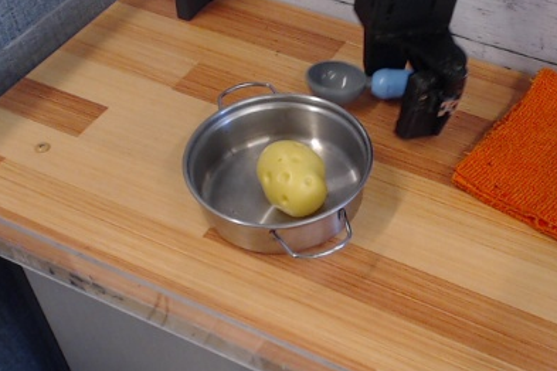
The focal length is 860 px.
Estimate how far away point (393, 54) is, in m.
0.523
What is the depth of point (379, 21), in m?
0.440
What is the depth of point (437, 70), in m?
0.453
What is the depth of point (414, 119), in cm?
47.0
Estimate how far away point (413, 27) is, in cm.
45.2
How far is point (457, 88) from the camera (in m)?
0.461
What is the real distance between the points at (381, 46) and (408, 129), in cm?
6.4
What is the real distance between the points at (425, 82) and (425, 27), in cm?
3.0
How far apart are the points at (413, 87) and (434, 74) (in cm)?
1.4
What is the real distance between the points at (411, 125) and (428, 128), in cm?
2.1
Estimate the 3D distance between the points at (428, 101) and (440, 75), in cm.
1.7
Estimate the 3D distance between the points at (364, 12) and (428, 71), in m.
0.046
